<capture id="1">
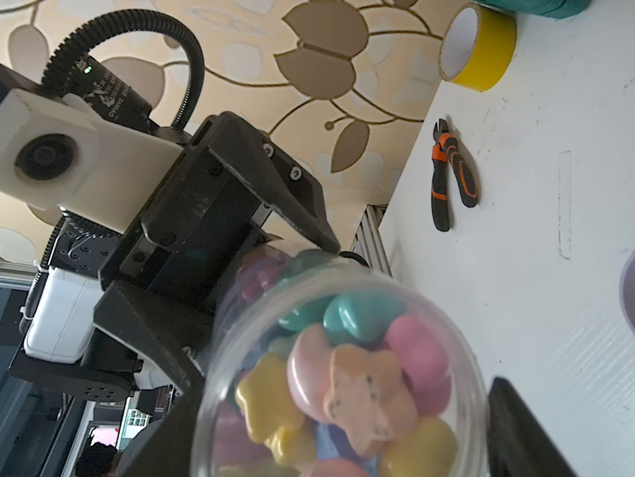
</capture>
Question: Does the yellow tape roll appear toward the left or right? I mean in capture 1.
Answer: right

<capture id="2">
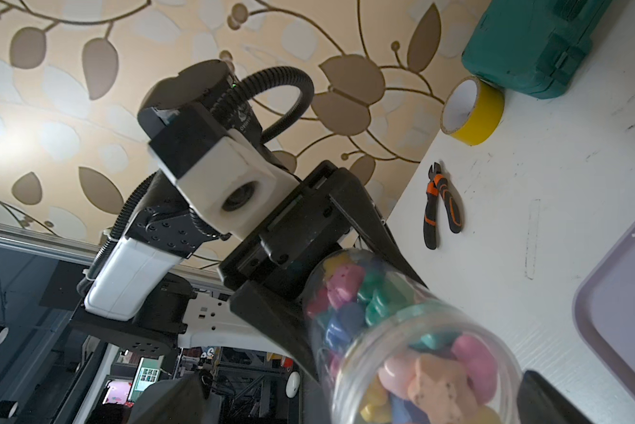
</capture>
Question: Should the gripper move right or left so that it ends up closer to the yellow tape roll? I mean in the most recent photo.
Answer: right

